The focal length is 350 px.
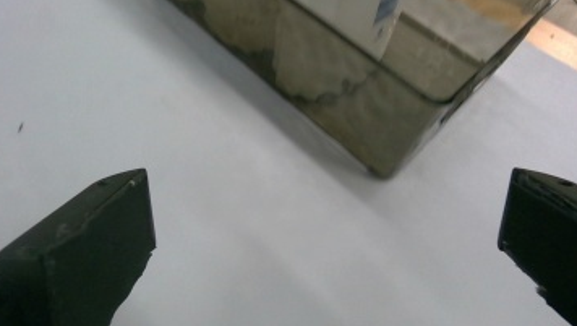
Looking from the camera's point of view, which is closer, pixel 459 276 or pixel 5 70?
pixel 459 276

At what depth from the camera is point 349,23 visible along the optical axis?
0.194m

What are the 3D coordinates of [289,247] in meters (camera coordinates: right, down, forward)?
(0.001, 0.046, 0.192)

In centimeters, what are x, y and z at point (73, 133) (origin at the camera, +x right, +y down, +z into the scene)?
(-13.2, -1.8, 21.7)

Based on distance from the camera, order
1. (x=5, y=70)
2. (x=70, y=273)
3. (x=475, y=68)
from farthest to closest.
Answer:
(x=475, y=68), (x=5, y=70), (x=70, y=273)

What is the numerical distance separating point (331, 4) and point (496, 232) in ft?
0.532

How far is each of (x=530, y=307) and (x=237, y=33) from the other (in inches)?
9.34

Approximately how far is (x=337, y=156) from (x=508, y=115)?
0.135 metres

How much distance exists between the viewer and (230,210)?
0.200 m

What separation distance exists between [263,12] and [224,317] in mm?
164

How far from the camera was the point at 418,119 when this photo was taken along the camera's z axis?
0.526ft

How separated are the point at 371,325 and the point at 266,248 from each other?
0.215 feet

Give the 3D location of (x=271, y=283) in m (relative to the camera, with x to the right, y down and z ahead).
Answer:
(-0.009, 0.062, 0.182)

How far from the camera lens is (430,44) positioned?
28.2 cm

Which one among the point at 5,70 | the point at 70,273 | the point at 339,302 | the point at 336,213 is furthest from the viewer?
the point at 5,70

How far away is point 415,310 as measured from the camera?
0.181 metres

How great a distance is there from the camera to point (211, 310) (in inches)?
6.85

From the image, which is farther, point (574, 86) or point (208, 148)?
point (574, 86)

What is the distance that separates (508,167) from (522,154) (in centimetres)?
1.7

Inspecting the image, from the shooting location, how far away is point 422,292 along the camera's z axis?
0.611 ft

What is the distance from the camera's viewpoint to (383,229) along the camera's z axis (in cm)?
20.2

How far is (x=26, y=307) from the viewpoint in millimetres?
57

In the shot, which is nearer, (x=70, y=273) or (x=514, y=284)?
(x=70, y=273)
